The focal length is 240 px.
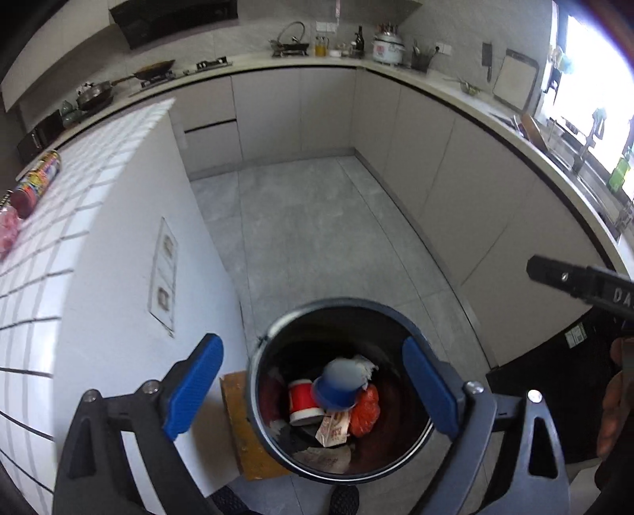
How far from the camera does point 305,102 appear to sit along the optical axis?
4.492 ft

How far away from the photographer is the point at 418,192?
118.8cm

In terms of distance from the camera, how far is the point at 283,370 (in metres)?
0.390

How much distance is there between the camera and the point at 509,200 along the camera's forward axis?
625mm

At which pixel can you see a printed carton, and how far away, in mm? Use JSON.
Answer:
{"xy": [335, 426], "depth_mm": 384}

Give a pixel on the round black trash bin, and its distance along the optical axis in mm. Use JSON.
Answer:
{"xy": [274, 444], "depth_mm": 217}

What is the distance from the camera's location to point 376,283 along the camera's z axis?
1155 mm

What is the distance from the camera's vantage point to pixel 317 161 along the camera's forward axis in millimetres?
1782

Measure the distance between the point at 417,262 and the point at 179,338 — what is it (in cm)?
120.3

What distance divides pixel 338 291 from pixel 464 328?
26.40 inches

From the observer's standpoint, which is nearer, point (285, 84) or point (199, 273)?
point (199, 273)

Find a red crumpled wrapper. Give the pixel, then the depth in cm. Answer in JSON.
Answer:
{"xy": [367, 412], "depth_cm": 39.2}

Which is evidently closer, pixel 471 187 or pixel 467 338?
pixel 471 187

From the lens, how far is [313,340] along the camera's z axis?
0.390m

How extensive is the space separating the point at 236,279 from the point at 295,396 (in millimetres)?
831

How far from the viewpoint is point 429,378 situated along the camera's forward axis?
7.7cm

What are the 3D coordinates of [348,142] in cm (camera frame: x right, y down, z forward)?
(31.2, -101.8, 172.7)

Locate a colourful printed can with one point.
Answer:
(38, 178)

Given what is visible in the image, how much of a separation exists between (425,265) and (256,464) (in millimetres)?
1198

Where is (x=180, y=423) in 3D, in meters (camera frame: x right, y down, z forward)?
(-0.043, 0.051, 0.060)

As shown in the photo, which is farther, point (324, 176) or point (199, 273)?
point (324, 176)
